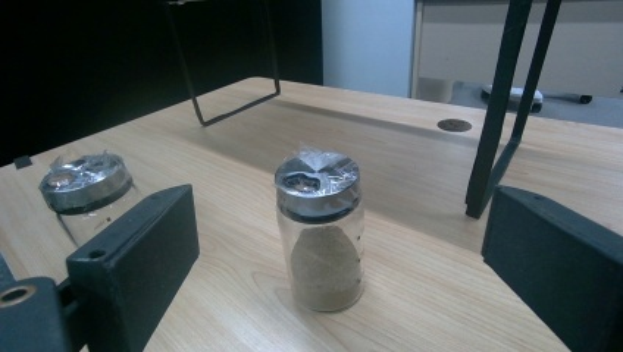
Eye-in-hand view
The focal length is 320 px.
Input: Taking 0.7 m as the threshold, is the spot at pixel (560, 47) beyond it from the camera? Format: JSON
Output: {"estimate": true}
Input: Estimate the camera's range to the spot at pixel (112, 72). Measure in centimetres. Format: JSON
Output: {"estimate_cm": 103}
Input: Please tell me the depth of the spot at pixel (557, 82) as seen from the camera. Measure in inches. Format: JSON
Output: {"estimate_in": 52}
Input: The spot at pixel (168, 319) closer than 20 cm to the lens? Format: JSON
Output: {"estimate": false}
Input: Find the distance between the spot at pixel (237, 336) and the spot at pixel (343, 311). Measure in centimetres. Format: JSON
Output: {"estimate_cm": 9}
